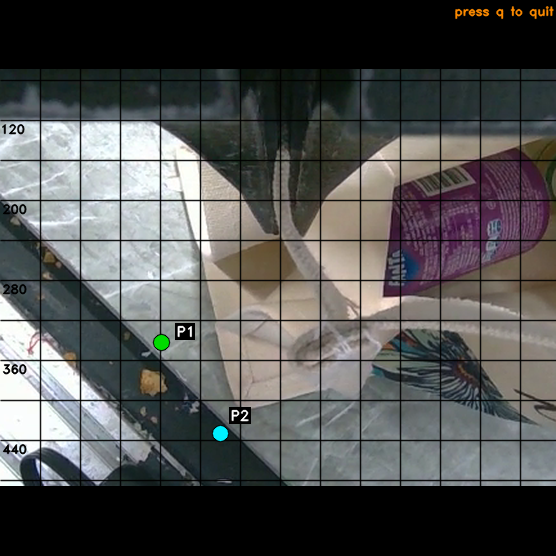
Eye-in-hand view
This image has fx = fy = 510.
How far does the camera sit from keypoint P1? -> 25.6 centimetres
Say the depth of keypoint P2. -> 26.7 centimetres
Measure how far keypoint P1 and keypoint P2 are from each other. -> 5.9 centimetres
